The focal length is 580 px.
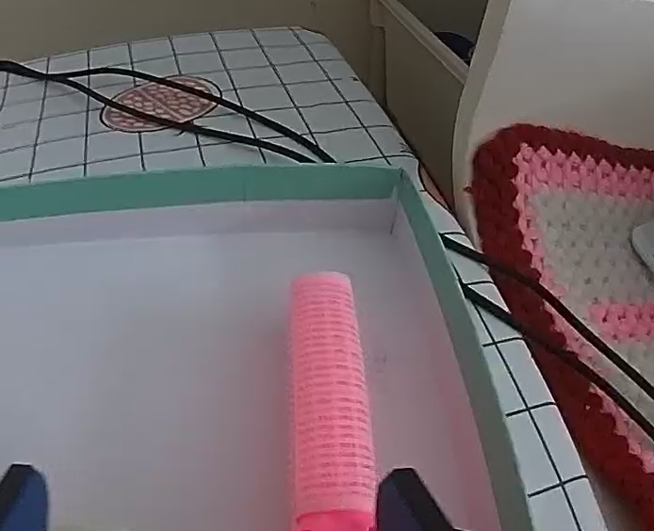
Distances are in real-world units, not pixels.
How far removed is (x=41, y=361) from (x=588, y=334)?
20.5cm

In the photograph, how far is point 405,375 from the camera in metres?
0.190

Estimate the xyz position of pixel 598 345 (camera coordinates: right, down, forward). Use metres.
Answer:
(0.109, 0.028, 0.210)

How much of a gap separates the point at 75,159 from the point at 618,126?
279mm

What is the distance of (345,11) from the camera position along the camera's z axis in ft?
1.609

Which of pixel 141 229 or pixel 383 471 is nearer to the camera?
pixel 383 471

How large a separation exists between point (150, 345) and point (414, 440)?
0.306 feet

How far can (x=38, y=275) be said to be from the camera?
20.9cm

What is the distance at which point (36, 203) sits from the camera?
21.2 cm

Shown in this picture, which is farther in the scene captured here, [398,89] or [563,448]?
[398,89]

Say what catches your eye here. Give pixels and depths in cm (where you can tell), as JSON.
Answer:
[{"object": "black cable", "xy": [592, 342]}, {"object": "tray", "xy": [140, 193], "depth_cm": 21.8}, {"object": "crochet mat", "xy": [621, 240], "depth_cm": 26.4}, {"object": "pink roller", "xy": [329, 410], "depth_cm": 15.0}]

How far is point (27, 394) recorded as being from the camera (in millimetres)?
170

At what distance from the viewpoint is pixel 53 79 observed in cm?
32.9

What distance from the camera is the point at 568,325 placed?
8.82 inches

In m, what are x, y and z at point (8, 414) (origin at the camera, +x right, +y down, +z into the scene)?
(-0.103, 0.048, 0.164)

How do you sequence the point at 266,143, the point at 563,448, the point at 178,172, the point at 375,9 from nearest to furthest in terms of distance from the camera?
the point at 563,448 < the point at 178,172 < the point at 266,143 < the point at 375,9

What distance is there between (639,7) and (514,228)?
0.414ft

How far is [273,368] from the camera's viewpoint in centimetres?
18.8
